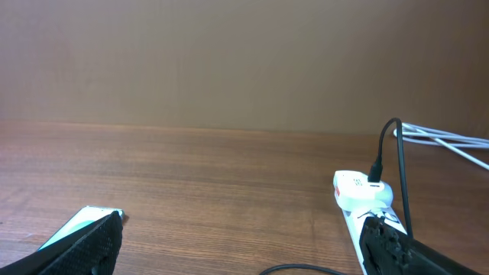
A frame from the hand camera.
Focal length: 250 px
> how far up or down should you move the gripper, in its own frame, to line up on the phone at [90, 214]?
17.6 centimetres down.
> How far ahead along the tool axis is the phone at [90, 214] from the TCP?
~20.1 centimetres.
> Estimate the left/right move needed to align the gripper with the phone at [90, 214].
21.8 centimetres to the left.
